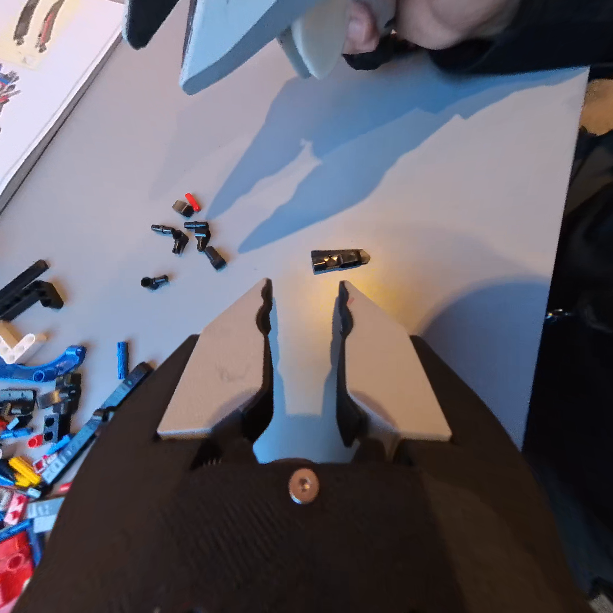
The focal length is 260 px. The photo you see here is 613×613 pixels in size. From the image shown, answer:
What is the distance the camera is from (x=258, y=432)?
75 mm

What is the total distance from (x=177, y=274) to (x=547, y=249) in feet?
0.80

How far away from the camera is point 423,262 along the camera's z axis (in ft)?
0.56

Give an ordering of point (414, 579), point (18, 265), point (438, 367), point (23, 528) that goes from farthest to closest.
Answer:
point (18, 265) > point (23, 528) > point (438, 367) > point (414, 579)

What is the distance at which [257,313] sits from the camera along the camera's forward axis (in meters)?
0.10

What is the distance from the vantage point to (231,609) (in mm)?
37

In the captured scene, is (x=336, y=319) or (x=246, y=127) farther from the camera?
(x=246, y=127)

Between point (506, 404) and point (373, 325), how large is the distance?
116 millimetres

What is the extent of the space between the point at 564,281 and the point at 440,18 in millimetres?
195

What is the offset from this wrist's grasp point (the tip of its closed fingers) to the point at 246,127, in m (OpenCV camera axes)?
(-0.045, -0.122, 0.045)

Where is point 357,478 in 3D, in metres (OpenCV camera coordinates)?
(0.010, 0.034, 0.051)

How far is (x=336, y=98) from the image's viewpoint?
7.74 inches

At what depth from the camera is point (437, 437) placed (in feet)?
0.20

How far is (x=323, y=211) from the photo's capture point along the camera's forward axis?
181mm

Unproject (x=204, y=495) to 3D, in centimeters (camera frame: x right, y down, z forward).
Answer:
(-1.9, 3.6, 4.9)

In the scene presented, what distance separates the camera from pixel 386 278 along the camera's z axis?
0.17m

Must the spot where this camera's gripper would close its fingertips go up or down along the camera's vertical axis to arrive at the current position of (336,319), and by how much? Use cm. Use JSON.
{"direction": "down", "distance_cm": 2.3}

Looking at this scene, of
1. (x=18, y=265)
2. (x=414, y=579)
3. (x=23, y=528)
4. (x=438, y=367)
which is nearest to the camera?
(x=414, y=579)

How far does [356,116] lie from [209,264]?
0.508 ft

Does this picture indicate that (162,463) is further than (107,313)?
No

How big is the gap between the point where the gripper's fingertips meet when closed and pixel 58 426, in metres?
0.17

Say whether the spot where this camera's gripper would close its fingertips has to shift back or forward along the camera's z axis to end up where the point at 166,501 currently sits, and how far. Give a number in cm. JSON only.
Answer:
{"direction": "back", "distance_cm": 10.5}

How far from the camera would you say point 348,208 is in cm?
18.0

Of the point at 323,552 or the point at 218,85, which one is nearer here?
the point at 323,552

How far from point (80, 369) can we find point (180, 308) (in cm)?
7.6

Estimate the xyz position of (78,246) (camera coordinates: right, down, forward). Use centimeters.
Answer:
(-16.7, -4.4, 18.8)

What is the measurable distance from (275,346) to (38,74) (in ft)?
1.00
